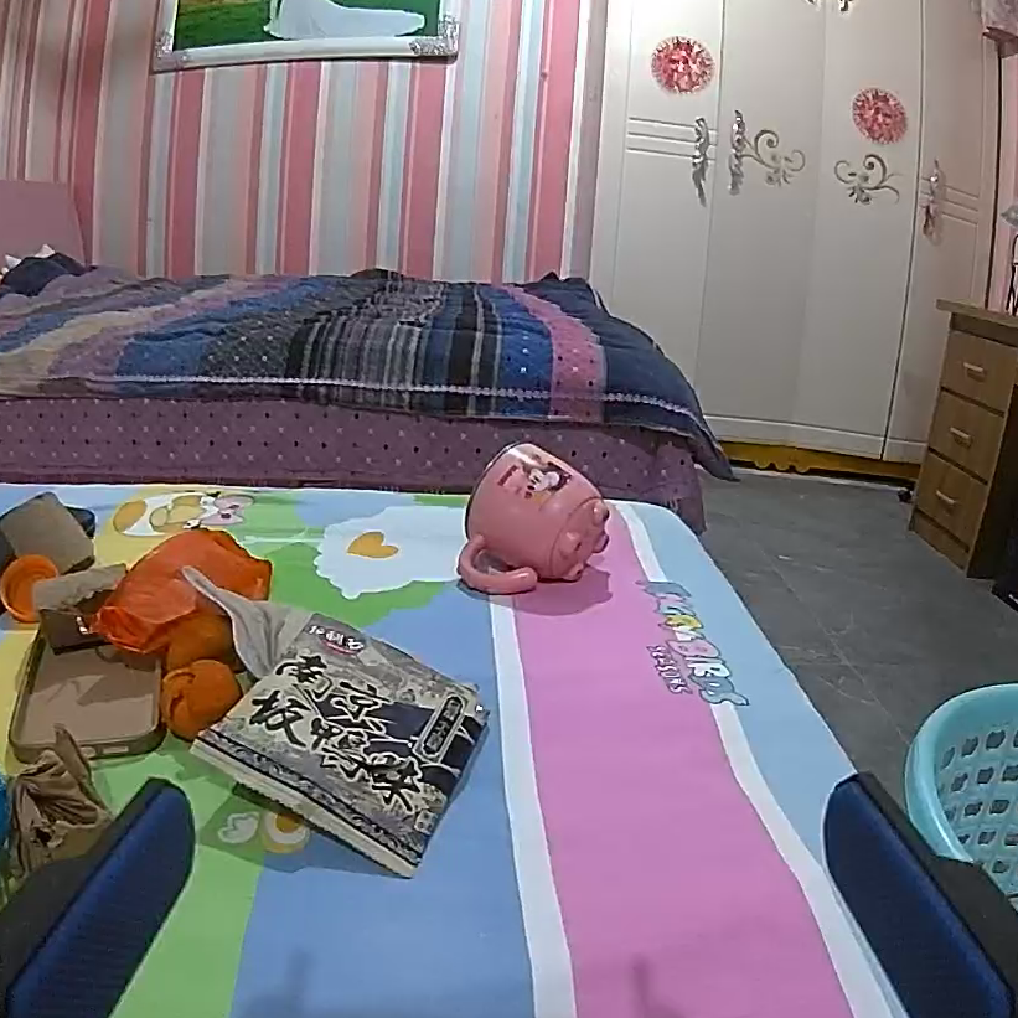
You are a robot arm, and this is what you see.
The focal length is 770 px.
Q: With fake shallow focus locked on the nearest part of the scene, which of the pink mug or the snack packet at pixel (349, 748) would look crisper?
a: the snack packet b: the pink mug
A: a
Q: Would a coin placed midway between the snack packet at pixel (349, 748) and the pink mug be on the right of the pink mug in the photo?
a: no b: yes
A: a
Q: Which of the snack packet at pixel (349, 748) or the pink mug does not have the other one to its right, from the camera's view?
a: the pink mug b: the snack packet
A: a
